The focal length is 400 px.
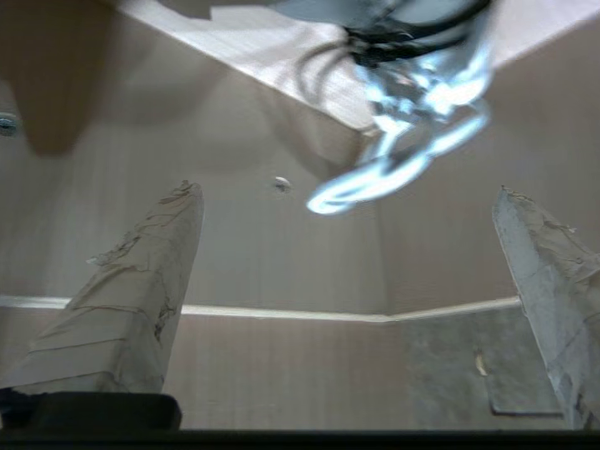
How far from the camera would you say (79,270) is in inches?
5.34

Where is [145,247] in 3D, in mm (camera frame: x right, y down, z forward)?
(-33, 5, 88)

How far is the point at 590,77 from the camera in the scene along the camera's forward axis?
183 millimetres

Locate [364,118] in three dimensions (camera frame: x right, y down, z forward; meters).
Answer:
(0.039, -0.064, 0.241)

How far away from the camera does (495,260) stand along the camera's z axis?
197 millimetres

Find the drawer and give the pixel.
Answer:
[101,246]

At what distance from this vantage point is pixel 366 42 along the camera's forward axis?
0.516ft

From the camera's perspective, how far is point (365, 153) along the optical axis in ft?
0.827

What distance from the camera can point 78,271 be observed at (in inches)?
5.34

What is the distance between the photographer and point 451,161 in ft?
0.731

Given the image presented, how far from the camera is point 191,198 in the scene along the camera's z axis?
0.107 metres
